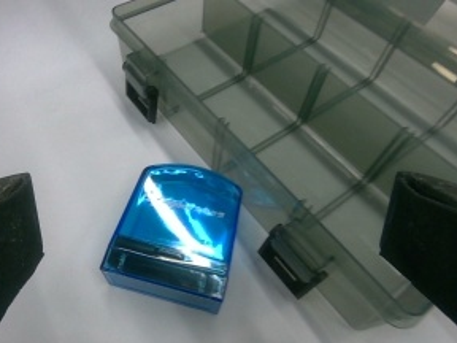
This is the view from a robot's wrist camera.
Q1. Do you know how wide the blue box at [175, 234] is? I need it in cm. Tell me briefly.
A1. About 5.0 cm across.

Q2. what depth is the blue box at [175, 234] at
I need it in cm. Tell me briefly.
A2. The depth is 14.6 cm.

